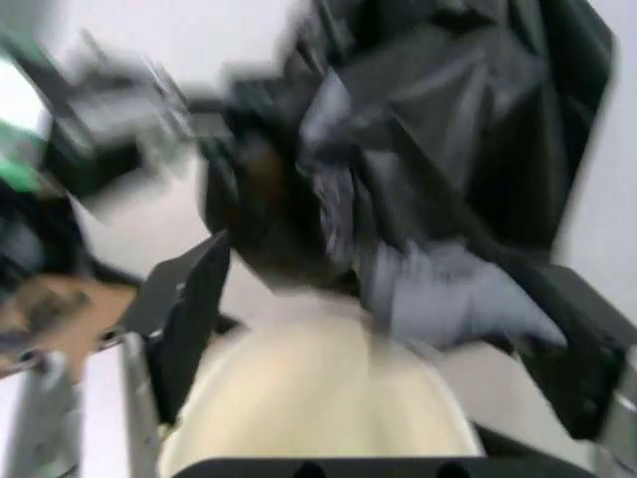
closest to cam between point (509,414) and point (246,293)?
point (509,414)
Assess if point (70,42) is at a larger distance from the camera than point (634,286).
yes
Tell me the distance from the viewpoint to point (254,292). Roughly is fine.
62 cm
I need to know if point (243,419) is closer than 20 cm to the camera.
no
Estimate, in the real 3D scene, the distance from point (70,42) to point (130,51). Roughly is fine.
16 cm
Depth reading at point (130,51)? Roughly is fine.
54 cm
